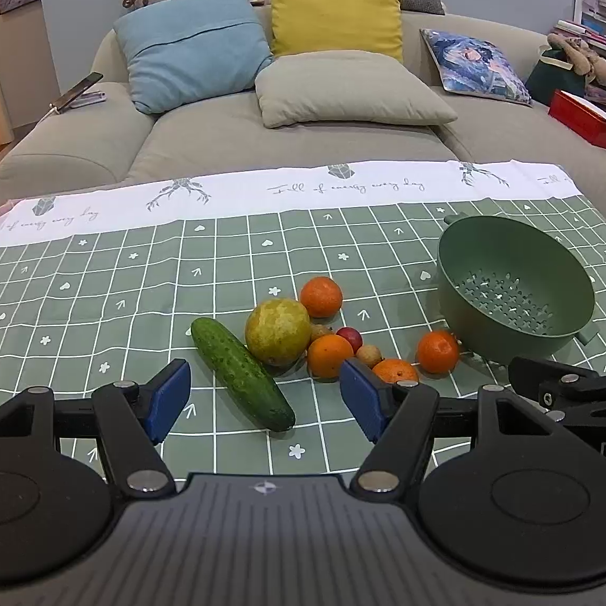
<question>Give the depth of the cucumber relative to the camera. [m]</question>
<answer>Somewhere near 0.335 meters.</answer>
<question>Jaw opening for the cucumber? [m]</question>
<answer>My estimate is 0.037 meters.</answer>
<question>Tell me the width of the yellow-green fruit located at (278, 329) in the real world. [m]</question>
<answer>That'd be about 0.061 meters.</answer>
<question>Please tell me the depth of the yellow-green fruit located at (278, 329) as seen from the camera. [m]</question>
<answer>The depth is 0.354 meters.</answer>
